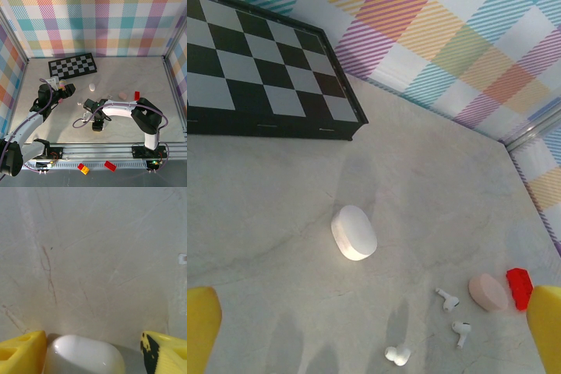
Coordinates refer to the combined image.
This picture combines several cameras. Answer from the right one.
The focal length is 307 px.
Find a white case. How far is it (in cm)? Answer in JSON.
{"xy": [353, 232], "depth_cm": 32.2}
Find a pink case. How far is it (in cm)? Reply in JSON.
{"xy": [488, 292], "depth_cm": 41.2}
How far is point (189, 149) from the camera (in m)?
0.29
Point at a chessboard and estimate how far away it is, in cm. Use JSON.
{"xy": [235, 70], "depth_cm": 31.6}
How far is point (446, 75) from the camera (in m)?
0.62
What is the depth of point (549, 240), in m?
0.69
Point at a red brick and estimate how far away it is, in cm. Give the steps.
Pixel: (519, 287)
Opposite edges: (511, 291), (532, 285)
Apparent size = √((532 - 511)² + (291 - 285)²) = 22 px
True size ≈ 3.5 cm
Distance = focal length · true size / apparent size = 307 · 3.5 / 22 = 48.8 cm
